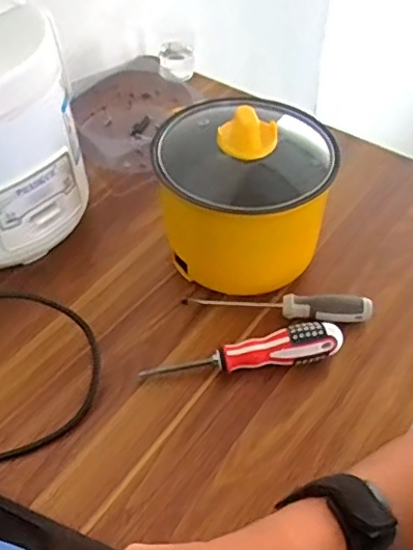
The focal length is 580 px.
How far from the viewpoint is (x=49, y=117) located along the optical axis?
1.865 ft

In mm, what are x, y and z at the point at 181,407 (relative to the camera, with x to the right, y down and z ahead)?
(-23, 118, 506)

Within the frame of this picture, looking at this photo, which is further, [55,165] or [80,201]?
[80,201]

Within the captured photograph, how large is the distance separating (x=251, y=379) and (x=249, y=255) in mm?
117

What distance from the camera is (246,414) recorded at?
49.1 centimetres

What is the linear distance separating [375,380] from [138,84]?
1.854 ft

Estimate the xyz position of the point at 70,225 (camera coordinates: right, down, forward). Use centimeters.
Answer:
(-14.5, -5.0, 64.1)

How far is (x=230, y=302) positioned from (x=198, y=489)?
200 millimetres

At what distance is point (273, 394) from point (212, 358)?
0.215 ft

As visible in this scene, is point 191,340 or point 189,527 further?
point 191,340

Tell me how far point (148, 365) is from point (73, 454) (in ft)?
0.343

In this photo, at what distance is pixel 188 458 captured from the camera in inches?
18.16

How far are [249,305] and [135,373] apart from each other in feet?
0.432

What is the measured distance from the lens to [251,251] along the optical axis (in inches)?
21.49

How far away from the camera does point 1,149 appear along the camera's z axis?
1.777ft

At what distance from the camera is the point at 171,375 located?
0.528 metres

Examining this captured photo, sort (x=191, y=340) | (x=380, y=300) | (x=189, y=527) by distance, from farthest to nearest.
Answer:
(x=380, y=300) → (x=191, y=340) → (x=189, y=527)

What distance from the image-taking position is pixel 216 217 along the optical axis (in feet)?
1.690

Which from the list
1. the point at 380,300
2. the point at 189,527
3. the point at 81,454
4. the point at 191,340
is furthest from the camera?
the point at 380,300

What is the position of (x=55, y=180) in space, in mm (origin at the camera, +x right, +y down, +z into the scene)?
(-144, -89, 584)

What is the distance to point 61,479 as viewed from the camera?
0.464 meters

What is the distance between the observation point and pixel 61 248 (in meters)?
0.650

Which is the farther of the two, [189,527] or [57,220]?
[57,220]
